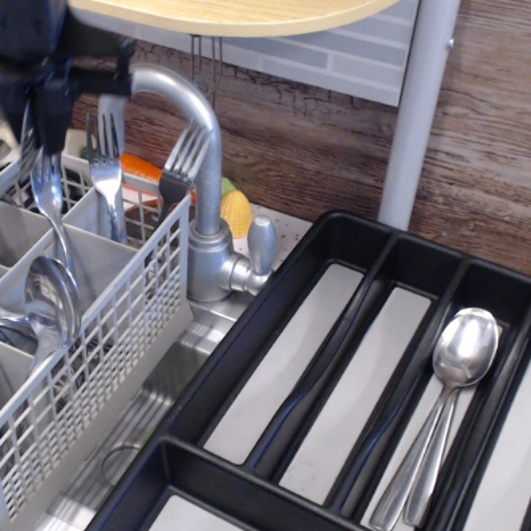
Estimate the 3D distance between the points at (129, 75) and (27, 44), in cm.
5.3
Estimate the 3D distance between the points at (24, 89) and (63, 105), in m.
0.021
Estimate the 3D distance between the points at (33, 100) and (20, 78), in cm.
3.2
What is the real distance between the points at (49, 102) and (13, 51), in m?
0.031
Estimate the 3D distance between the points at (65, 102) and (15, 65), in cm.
3.2
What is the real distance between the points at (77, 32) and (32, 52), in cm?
2.6
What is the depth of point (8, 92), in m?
0.407
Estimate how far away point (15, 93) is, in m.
0.407
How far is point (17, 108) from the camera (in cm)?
41.5
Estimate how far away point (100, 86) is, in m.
0.411
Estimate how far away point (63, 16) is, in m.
0.399
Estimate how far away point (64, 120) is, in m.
0.419
